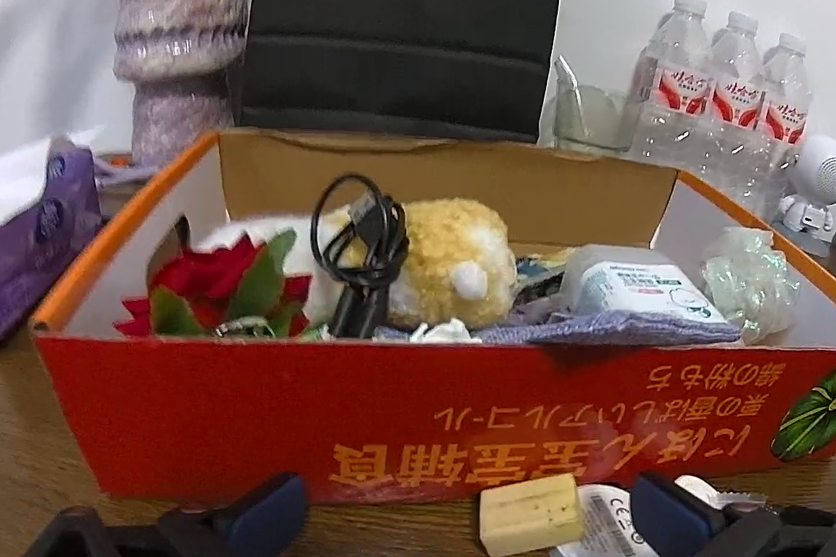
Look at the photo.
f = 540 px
**Question:** 7.2 centimetres: is the pale yellow block wider than that? Answer in JSON.
**Answer:** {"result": false}

**Question:** Compare the depth of the pale yellow block and the yellow plush toy; which is closer to the camera? Answer in JSON.
**Answer:** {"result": "pale yellow block"}

**Question:** How long would a straight line from the cardboard box at (166, 418) to the smaller white rounded cap at (683, 1) be in centimetres? Answer in JSON.
**Answer:** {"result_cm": 53.9}

